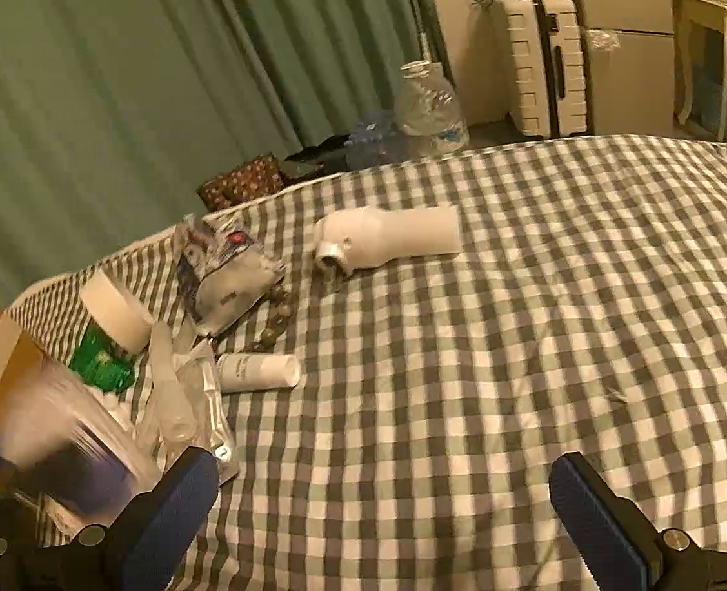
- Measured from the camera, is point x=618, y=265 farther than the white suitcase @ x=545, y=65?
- no
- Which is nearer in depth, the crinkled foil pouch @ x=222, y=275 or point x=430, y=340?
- point x=430, y=340
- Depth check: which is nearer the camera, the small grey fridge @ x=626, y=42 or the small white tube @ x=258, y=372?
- the small white tube
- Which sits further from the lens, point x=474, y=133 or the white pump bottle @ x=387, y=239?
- point x=474, y=133
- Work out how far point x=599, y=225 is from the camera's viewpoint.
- ~23.7 cm
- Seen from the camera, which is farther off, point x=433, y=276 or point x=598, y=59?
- point x=598, y=59
